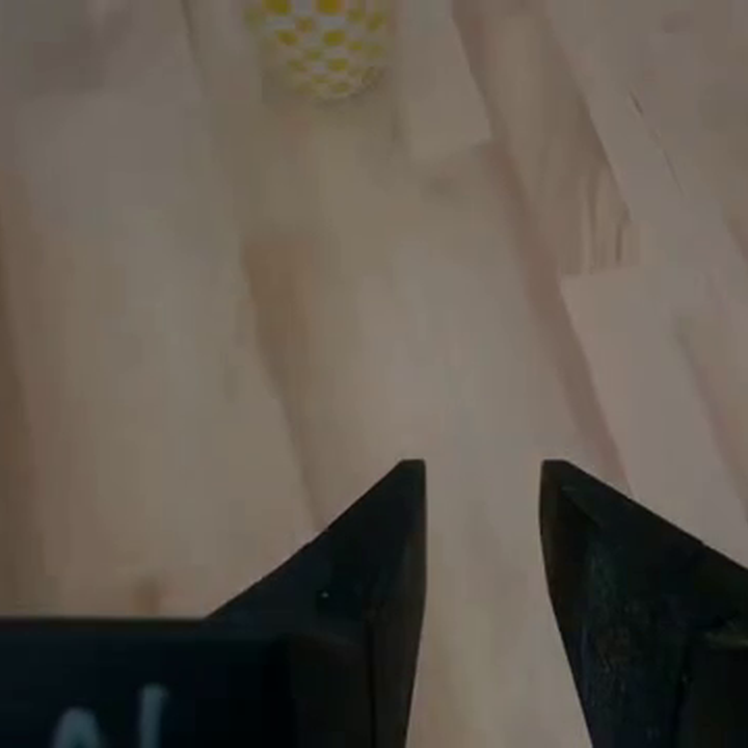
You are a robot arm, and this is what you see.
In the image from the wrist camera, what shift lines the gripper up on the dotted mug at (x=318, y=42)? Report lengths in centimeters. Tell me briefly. Jog 5.8 cm to the left and 9.2 cm up.
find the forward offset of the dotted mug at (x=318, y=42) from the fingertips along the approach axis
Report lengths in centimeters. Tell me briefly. Still 20.8 cm.
